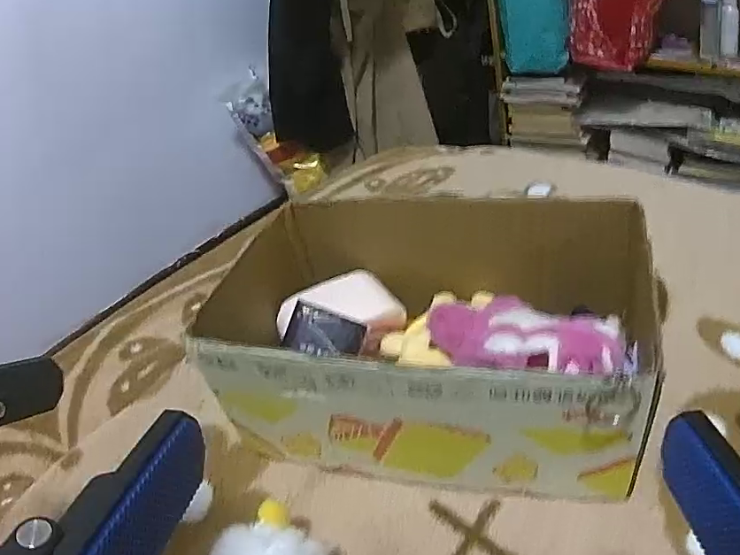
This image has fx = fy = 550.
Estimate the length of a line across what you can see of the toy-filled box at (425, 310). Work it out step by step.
Physical span: about 17.7 cm
Edges: (419, 483), (429, 199)
Span in pixels = sqrt((429 - 419)^2 + (483 - 199)^2) = 284 px
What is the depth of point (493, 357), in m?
0.243
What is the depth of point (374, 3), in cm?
115.1
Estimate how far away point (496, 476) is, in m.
0.277
